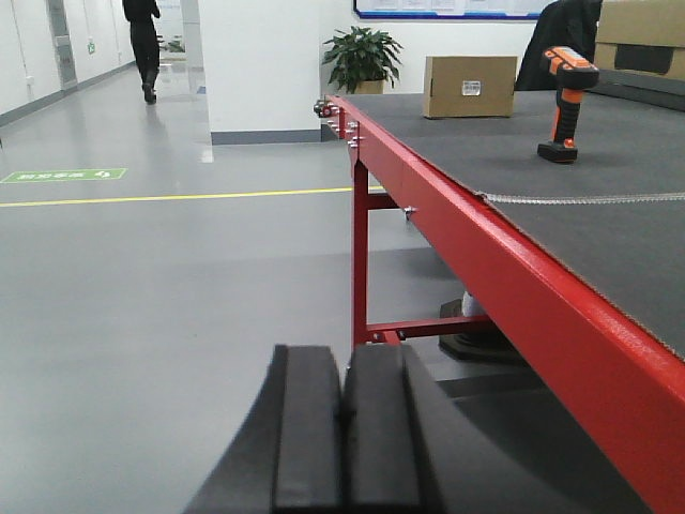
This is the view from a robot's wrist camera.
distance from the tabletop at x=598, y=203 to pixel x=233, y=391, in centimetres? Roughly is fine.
Around 113 cm, point to point.

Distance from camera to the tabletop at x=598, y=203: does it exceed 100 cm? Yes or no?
no

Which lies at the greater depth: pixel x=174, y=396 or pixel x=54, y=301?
The farther one is pixel x=54, y=301.

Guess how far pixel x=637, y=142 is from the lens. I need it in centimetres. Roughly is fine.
The camera is 102 cm from pixel x=637, y=142.

